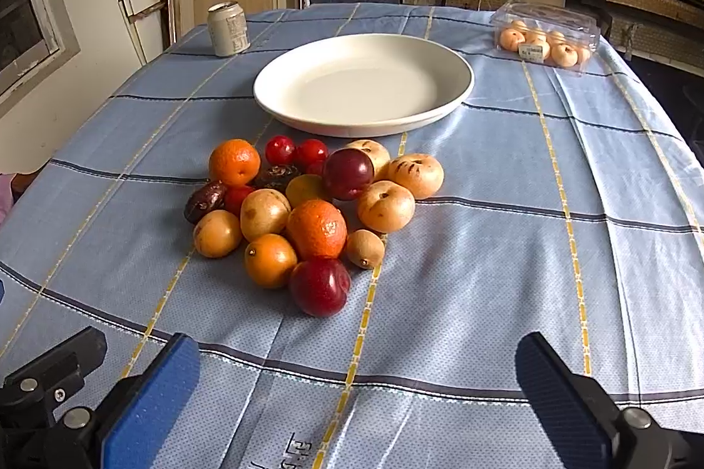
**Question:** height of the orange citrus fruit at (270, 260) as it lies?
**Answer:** 3.4 cm.

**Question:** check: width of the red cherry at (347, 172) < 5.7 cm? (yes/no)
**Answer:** Yes.

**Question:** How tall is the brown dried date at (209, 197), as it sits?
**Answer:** 3.0 cm.

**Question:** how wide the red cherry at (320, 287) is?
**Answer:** 4.0 cm.

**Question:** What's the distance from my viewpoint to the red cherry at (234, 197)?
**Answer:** 30.9 cm.

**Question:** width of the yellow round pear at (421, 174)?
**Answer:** 4.3 cm.

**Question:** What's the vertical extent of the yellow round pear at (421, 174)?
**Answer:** 3.2 cm.

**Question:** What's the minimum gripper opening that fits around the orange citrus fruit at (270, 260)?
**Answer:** 3.5 cm.

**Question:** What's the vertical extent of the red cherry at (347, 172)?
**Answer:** 5.4 cm.

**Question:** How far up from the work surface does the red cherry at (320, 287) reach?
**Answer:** 3.1 cm.

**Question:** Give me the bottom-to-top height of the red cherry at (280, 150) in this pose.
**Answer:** 2.9 cm.

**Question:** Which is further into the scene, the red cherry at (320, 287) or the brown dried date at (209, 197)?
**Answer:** The brown dried date.

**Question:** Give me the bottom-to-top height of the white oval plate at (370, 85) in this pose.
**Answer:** 3.7 cm.

